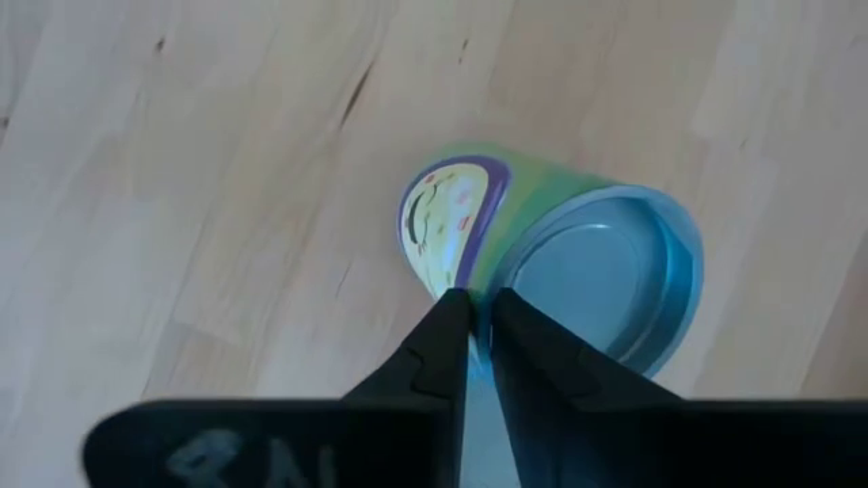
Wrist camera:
Q: sideways offset the can vs gripper
Answer in inches.
A: Right by 0.5 in
Q: Vertically, in the gripper's view, how far is the can from the jaws' center line?
A) down by 0.9 in
B) up by 0.9 in
A: B)
Q: Estimate depth: the can.
A) 0.8 in
B) 1.9 in
C) 4.1 in
A: C)
